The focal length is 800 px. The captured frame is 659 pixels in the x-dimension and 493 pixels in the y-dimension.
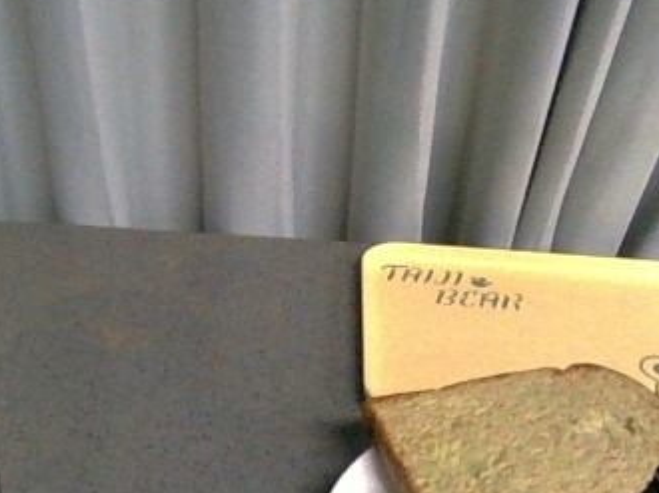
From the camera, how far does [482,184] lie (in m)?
0.707

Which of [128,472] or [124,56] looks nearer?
[128,472]

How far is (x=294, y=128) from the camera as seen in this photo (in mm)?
684

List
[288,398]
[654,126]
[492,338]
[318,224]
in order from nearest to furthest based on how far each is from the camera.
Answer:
1. [288,398]
2. [492,338]
3. [654,126]
4. [318,224]

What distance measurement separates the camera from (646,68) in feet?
2.042

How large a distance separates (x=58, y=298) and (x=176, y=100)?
19.3 centimetres

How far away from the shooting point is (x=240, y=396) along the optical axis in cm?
50.4

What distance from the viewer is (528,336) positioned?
58.6cm

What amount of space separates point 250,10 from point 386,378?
291 mm

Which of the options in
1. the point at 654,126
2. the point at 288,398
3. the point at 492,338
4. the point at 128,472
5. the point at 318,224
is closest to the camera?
the point at 128,472

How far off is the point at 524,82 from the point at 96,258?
1.217ft

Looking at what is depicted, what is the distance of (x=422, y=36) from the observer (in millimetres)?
617

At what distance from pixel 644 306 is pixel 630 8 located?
0.715ft

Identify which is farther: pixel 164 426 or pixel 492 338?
pixel 492 338

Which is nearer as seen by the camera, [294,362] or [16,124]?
[294,362]

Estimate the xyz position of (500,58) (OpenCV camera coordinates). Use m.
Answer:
(0.132, -0.146, 0.657)

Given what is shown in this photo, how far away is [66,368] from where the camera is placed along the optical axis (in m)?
0.518

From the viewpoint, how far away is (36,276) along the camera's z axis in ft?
2.071

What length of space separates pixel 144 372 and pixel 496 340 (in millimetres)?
248

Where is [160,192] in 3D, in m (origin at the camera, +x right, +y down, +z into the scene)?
(-0.151, -0.048, 0.706)

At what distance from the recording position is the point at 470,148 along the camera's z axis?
71.1cm

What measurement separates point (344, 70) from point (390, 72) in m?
0.053

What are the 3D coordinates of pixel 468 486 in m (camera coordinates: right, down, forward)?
(0.064, 0.111, 0.368)
